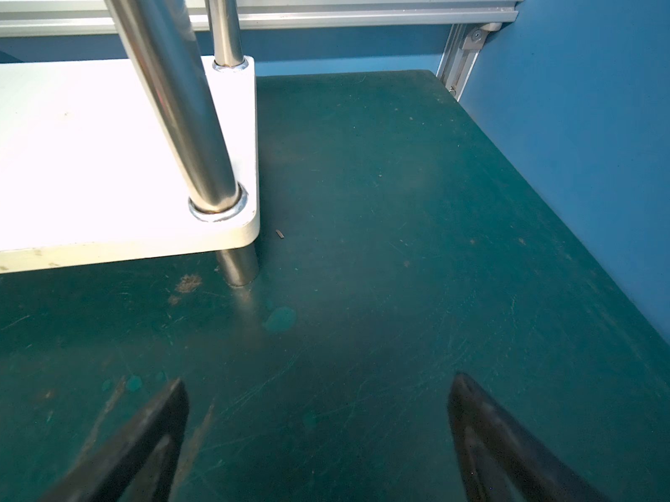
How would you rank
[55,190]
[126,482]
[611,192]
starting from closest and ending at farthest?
[126,482] → [55,190] → [611,192]

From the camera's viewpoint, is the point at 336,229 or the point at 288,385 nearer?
the point at 288,385

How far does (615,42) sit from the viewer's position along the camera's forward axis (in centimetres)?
23.8

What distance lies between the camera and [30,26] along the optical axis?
23.4 cm

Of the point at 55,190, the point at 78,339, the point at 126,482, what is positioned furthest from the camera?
the point at 78,339

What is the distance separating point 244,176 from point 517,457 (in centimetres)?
14.7

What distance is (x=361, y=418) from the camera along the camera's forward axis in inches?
6.09

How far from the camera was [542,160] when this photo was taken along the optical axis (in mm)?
301

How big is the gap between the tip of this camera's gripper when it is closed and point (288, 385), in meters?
0.07

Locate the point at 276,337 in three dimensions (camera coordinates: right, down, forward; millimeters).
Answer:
(-36, 48, 172)

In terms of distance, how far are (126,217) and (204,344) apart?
0.08m

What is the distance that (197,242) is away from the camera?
13.7 centimetres

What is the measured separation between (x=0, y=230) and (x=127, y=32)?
11.6 cm

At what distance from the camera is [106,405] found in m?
0.14

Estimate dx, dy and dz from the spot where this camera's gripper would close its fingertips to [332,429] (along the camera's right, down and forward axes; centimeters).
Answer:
(0.7, 4.1, 5.3)

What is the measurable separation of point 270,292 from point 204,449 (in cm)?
8.4

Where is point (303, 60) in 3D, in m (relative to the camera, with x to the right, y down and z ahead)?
(-0.041, -0.229, 0.345)

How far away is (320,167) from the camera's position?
0.854 ft

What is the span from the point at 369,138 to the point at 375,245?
13.0 centimetres

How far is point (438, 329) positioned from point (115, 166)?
0.21m

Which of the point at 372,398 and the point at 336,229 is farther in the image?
the point at 336,229

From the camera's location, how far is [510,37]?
12.74 inches

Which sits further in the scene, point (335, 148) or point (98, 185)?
point (335, 148)

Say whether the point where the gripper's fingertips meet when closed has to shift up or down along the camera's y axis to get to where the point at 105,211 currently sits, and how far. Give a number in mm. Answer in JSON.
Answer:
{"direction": "up", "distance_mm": 62}

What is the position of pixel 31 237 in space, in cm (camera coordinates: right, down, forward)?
(-14.2, -0.6, 11.9)

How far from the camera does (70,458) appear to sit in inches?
5.09

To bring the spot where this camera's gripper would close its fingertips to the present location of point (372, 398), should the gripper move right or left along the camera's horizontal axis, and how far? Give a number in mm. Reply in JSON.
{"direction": "right", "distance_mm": 29}
